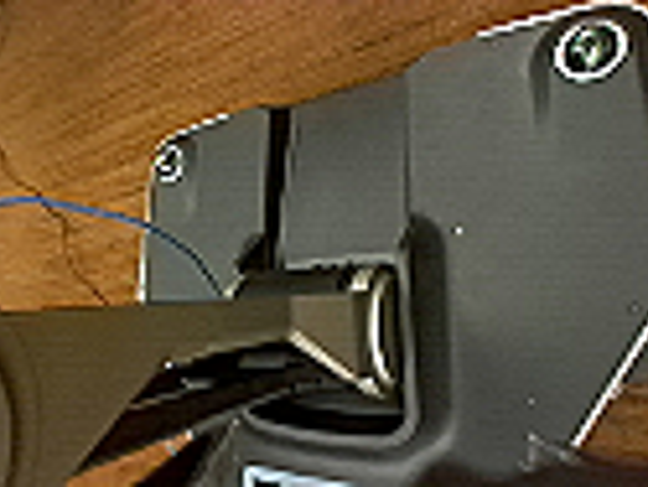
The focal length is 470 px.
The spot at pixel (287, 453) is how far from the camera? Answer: That's 50.5 centimetres.
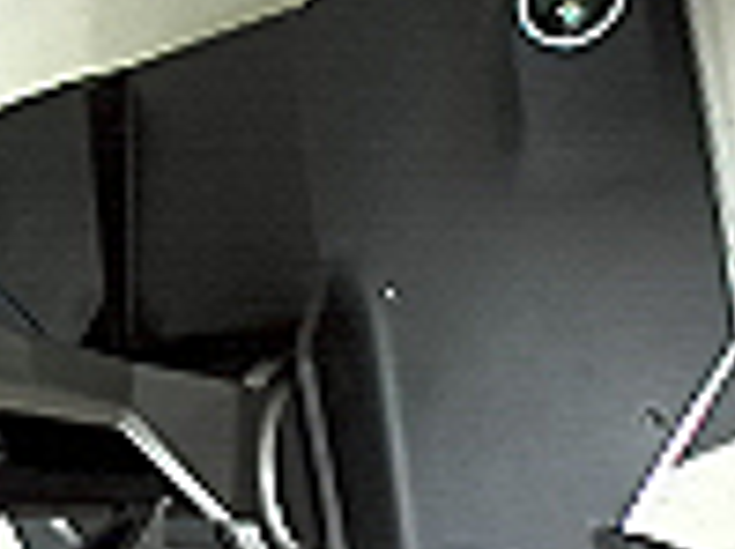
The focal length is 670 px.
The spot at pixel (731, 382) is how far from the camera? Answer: That's 37.6 centimetres.
